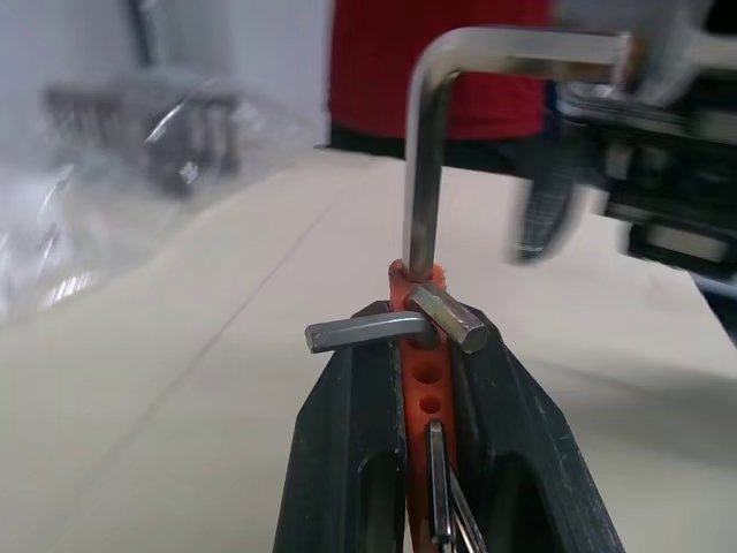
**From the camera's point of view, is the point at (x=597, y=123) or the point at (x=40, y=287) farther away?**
point at (x=40, y=287)

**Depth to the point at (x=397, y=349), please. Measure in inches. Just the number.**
2.9

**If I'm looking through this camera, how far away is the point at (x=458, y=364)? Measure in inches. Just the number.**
2.7

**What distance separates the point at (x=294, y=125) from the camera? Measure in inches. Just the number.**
24.8

